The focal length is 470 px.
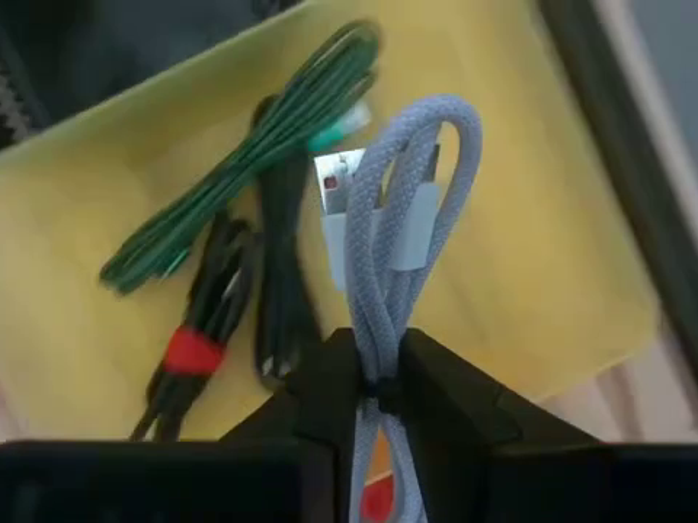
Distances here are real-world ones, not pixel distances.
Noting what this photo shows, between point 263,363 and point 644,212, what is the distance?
21.5 centimetres

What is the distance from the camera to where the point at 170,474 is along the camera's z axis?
0.116 feet

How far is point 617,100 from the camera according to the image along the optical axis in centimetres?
24.7

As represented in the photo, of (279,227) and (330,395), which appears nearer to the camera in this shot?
(330,395)

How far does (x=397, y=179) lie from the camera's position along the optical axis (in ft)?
0.286

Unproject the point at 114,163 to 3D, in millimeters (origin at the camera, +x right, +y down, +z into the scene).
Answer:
(-118, -49, 233)

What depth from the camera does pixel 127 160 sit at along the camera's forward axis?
0.234m

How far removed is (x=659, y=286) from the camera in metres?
0.266

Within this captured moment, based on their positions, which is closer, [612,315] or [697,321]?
[612,315]

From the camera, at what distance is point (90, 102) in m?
0.236

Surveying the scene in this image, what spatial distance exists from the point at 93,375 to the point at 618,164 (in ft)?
0.992

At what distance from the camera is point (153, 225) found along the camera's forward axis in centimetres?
22.5

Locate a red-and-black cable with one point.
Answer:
(195,347)

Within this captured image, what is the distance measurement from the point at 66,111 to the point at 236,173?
0.101 meters

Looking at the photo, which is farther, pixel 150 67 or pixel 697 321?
pixel 697 321

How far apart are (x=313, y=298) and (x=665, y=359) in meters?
0.204

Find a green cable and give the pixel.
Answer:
[247, 159]

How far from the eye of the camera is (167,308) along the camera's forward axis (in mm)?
247

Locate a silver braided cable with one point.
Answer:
(409, 204)

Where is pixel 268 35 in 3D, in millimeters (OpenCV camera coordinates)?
(-31, -87, 181)
